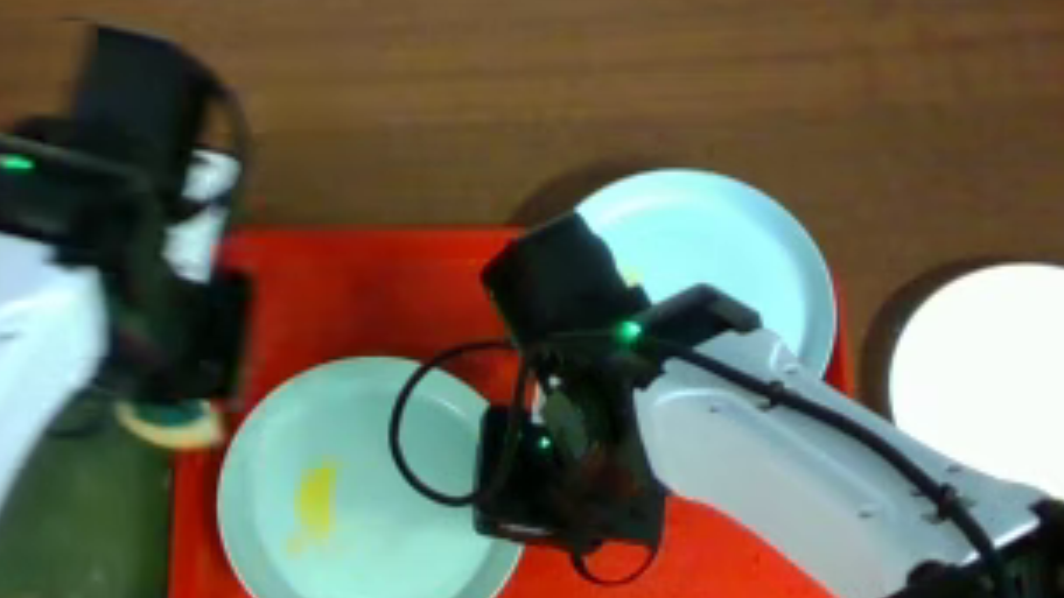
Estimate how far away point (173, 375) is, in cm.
75.1
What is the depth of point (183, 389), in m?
0.750
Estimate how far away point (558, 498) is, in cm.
80.5
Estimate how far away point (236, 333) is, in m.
0.753
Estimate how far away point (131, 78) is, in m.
0.647
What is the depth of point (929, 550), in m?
0.504
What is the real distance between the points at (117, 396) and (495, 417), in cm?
20.2
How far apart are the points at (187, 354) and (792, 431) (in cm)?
29.6
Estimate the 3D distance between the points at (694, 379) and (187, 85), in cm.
24.3
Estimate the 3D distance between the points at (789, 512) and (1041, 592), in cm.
9.4
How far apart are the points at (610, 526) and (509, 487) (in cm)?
5.7
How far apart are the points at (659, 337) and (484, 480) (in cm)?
18.5
